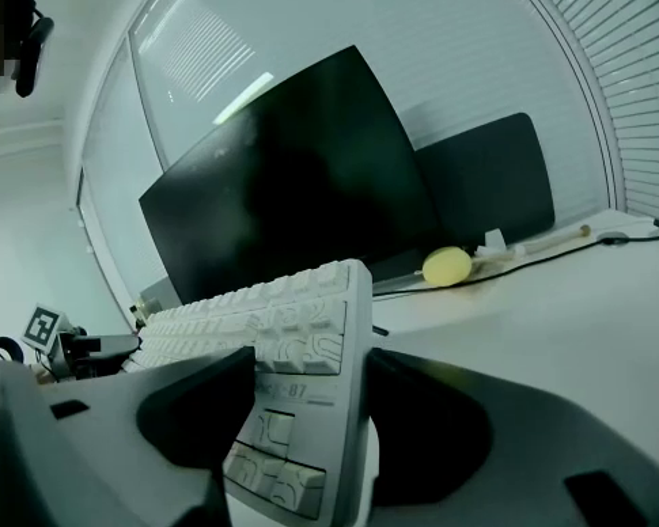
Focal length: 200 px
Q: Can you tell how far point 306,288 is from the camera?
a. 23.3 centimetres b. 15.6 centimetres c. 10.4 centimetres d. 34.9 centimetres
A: c
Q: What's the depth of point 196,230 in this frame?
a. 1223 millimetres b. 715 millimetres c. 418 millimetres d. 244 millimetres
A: c
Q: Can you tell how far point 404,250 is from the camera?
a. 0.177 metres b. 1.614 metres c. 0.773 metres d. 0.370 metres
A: d
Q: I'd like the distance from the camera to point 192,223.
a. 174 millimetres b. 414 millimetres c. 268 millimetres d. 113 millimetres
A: b
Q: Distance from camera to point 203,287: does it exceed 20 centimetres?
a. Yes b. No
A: a
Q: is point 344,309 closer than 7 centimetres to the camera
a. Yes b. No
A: b
